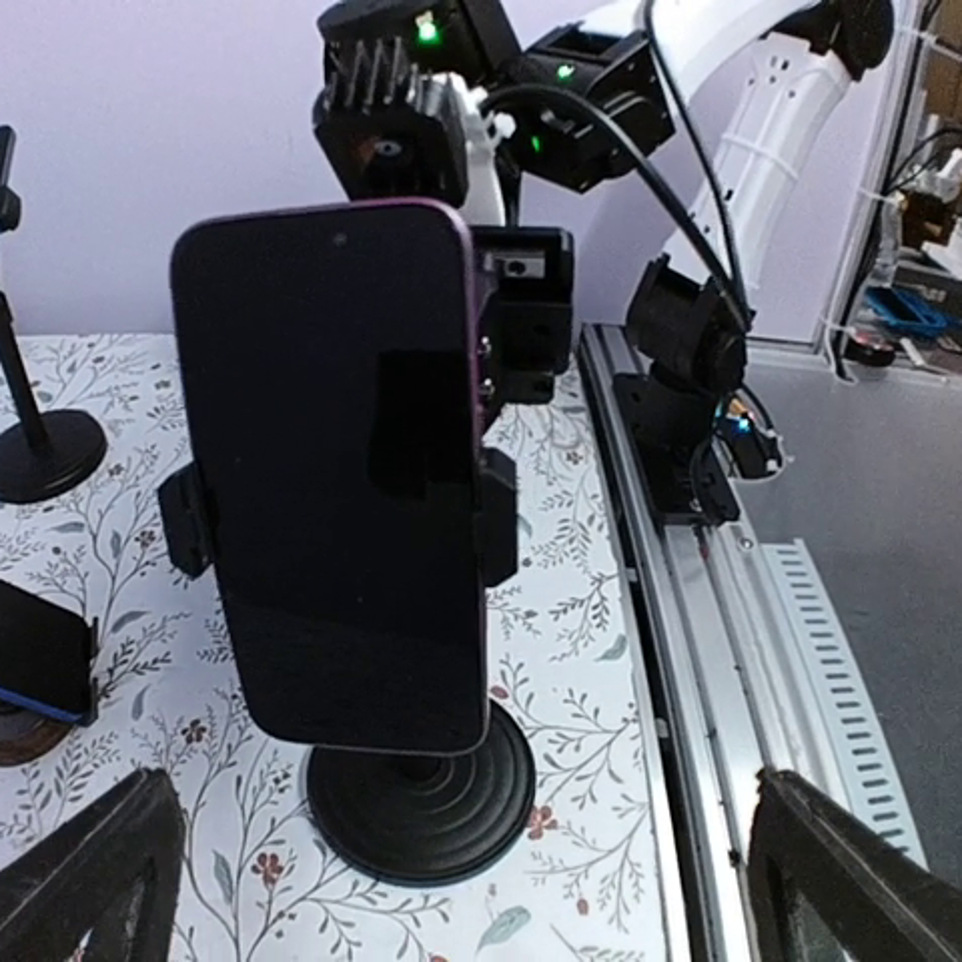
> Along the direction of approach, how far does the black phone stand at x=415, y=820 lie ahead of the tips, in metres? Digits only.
0.128
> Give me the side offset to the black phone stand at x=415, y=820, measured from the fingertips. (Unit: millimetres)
left by 22
